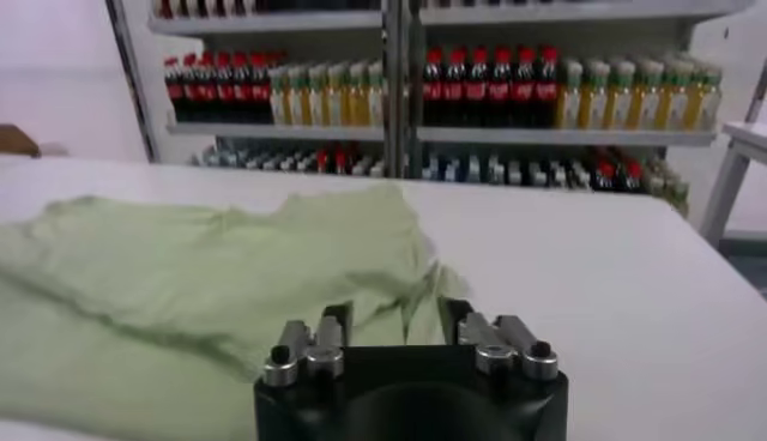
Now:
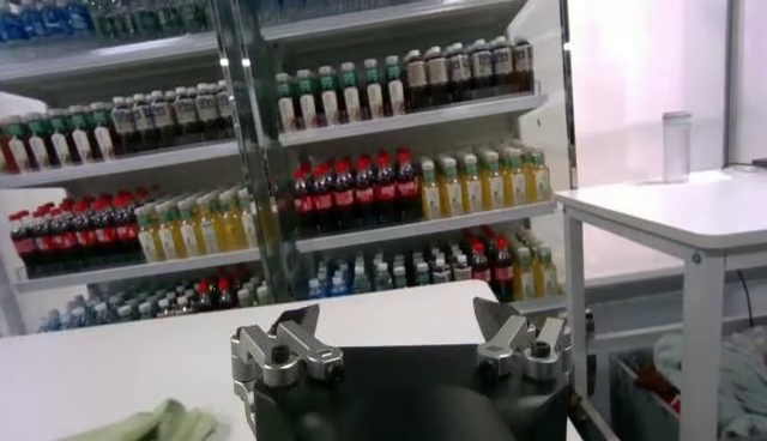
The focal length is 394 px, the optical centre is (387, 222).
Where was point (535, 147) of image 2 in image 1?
[711, 65]
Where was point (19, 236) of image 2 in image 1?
[171, 81]
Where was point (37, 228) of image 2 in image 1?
[186, 76]
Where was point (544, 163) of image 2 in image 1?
[718, 86]
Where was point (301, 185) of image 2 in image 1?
[433, 70]
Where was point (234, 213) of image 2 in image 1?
[361, 89]
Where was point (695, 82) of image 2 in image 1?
out of view
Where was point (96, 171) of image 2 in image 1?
[238, 27]
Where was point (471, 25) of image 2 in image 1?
out of view
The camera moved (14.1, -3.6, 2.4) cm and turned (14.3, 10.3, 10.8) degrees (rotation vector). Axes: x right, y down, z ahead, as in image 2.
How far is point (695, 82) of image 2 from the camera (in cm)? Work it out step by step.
Same point in image 1: out of view, so can't triangulate
Depth ≈ 185.0 cm
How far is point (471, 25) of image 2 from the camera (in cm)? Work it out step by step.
Same point in image 1: out of view, so can't triangulate
Depth ≈ 147.4 cm
